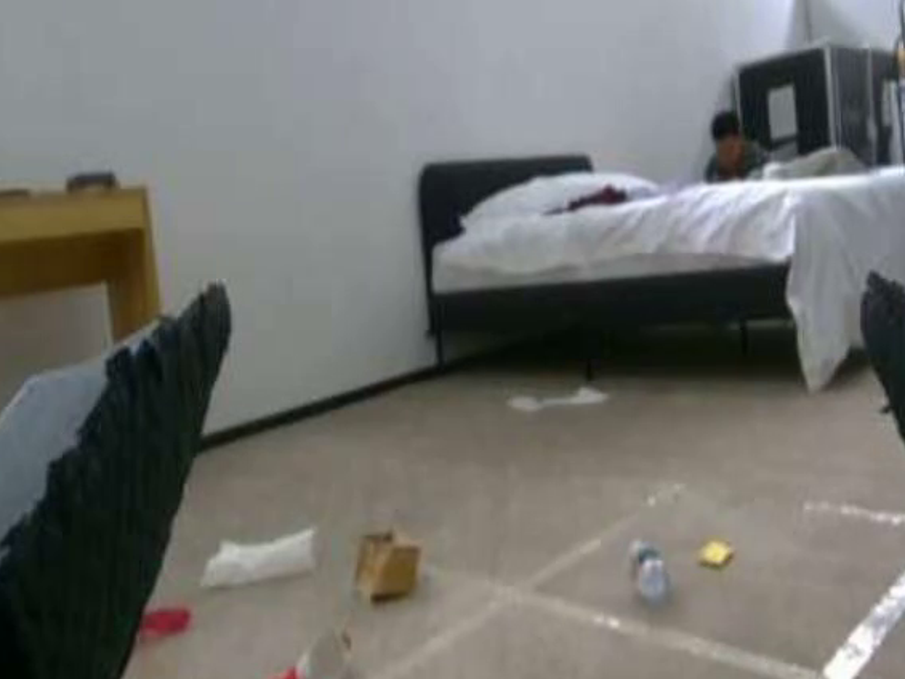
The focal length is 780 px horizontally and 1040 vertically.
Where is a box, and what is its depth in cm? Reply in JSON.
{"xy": [386, 559], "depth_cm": 157.6}
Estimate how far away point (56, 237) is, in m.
2.48
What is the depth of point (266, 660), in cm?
140.8
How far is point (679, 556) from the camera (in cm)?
156.5
